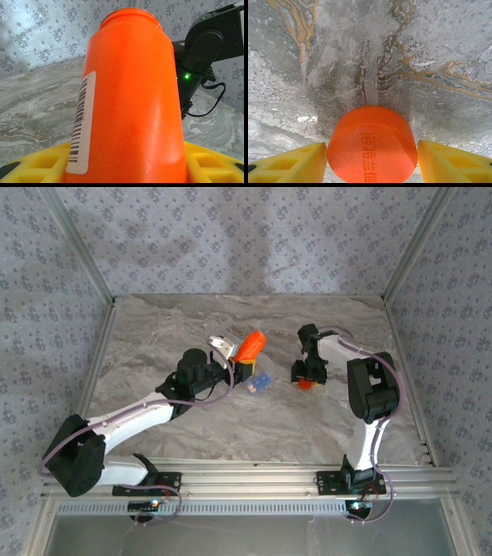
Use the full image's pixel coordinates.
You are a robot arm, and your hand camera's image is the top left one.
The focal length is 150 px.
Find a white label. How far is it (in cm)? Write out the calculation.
Location: (82, 122)
Edge pixels: (75, 174), (94, 71)
Size in the image = √((94 - 75)² + (174 - 71)²) = 105 px
True size ≈ 4.1 cm
Depth = focal length · true size / size in the image = 150 · 4.1 / 105 = 5.9 cm
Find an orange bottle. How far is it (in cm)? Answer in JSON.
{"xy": [129, 95], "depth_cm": 5.7}
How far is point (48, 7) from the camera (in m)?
0.456
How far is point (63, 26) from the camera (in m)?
0.526
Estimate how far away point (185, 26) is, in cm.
61.1
